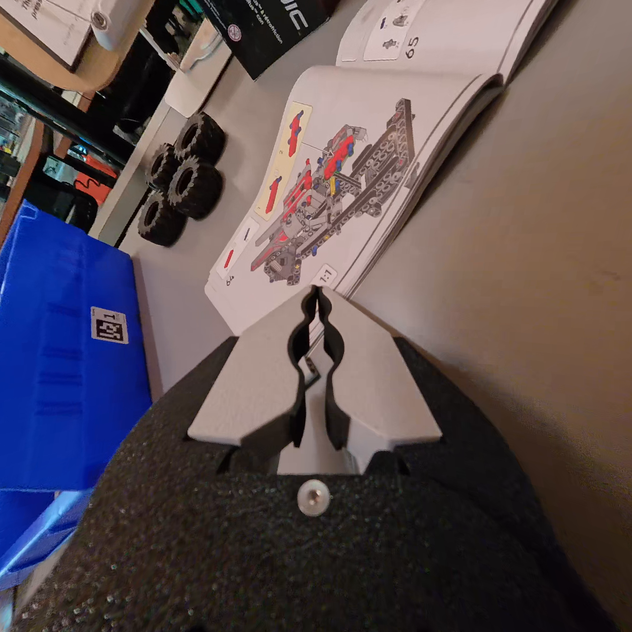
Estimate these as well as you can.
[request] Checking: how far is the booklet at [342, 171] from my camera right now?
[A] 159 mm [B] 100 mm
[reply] [A] 159 mm
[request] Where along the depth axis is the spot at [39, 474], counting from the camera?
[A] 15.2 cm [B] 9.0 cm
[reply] [A] 15.2 cm
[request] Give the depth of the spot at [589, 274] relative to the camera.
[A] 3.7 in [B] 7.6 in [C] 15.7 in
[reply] [A] 3.7 in
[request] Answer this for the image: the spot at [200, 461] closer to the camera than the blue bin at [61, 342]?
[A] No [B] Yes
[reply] [B] Yes
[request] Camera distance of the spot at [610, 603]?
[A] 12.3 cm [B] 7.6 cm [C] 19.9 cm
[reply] [B] 7.6 cm
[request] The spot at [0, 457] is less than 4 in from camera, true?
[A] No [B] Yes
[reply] [A] No
